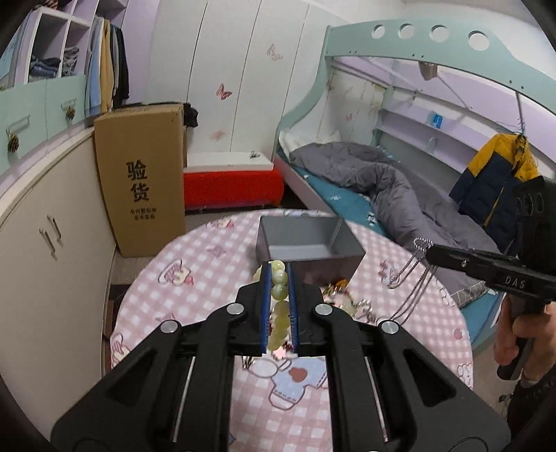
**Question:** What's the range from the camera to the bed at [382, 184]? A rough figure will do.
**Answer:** 1169 mm or so.

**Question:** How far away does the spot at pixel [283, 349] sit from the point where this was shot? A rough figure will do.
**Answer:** Its depth is about 215 mm.

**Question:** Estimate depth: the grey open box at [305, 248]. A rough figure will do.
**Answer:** 375 mm or so.

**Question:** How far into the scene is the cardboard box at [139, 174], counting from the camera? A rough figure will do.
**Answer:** Estimated at 844 mm.

